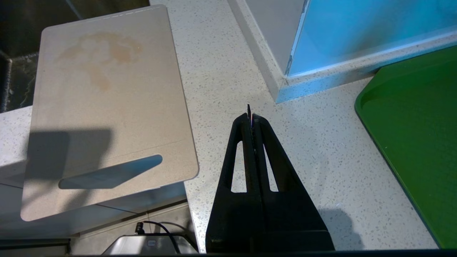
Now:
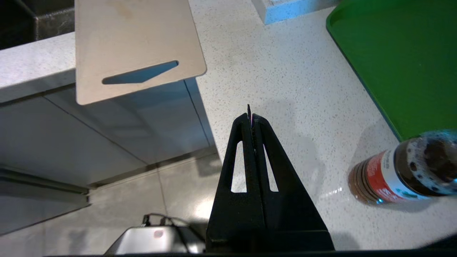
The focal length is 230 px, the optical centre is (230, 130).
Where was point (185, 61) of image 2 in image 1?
[170, 157]
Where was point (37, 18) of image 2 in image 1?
[8, 59]
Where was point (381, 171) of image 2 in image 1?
out of view
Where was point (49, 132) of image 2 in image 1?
[8, 210]
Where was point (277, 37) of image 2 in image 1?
[292, 123]
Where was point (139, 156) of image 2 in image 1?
[125, 209]
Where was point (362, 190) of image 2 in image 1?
out of view
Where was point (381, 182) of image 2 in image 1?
out of view
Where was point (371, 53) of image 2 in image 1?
[417, 150]
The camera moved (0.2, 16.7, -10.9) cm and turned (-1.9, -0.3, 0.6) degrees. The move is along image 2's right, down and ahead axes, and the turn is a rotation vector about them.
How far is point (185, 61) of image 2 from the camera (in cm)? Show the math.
Match in image 1: (170, 157)
Lens distortion: small
With the camera's turn undone = (170, 157) rotated by (1.9, 0.3, -0.6) degrees = (172, 150)
Disparity in y = 150 - 61 = 89 px
Pixels from centre = 150 - 130 = 20 px
Depth = (focal length * move down - pixels from centre * move ahead) / disparity = (230 * 16.7 - 20 * (-10.9)) / 89 = (3841 - (-218)) / 89 = 4059 / 89 = 45.6 cm
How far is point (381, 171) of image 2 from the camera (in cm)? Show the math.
Match in image 1: out of view, so can't triangulate
Depth by eye ~ 27.0 cm
